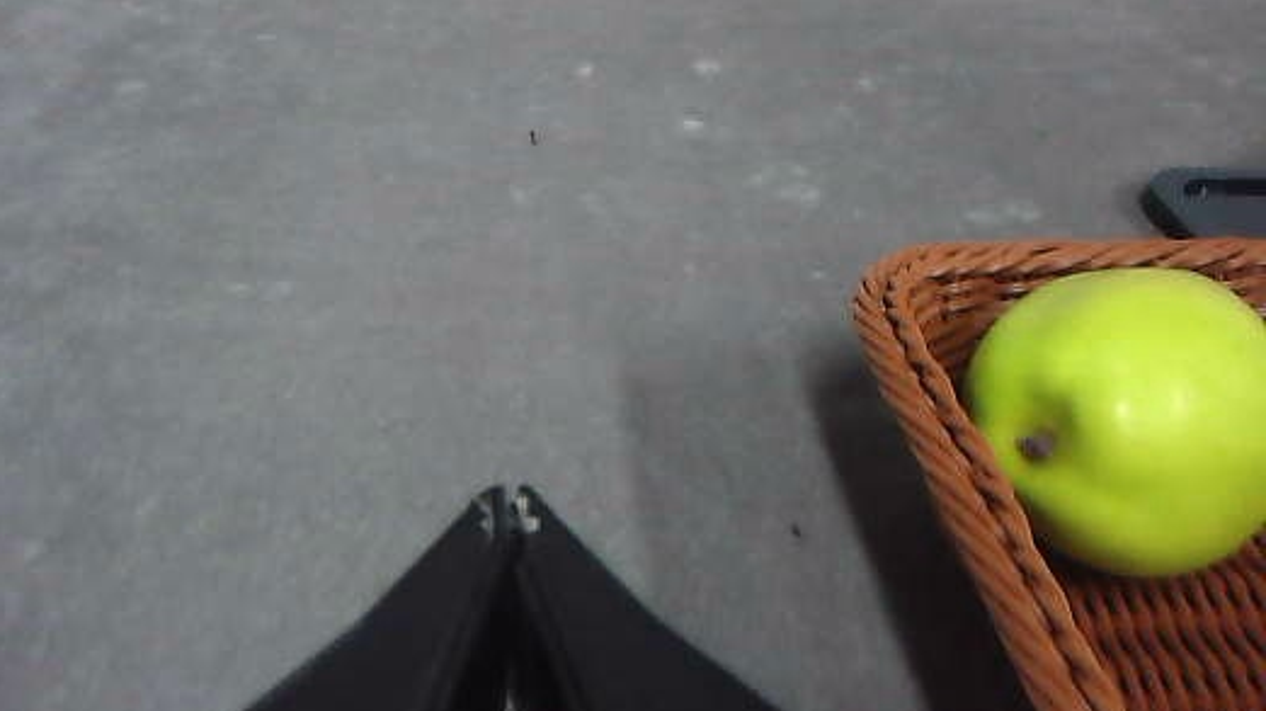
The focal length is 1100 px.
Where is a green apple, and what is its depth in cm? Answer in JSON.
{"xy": [1116, 384], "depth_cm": 24.5}
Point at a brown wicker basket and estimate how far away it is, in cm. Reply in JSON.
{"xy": [1155, 663], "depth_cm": 25.9}
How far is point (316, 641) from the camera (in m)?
0.284
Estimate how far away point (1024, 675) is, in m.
0.202
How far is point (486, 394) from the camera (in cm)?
36.5
